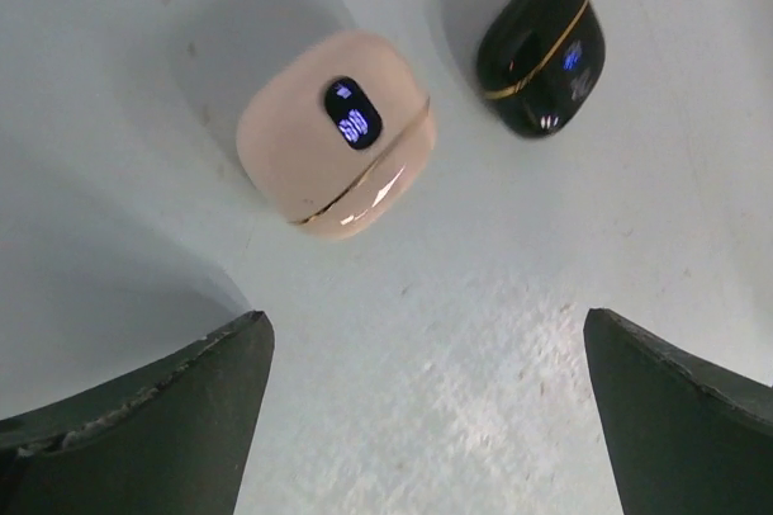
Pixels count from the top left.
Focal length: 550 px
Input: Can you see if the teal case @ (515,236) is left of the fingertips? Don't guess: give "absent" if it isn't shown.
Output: absent
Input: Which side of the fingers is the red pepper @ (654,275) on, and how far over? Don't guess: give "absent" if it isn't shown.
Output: absent
Input: Estimate the straight-line distance from the gripper tips to the beige charging case. Don't guess: give "absent" if it isn't shown.
Output: 2.2 inches
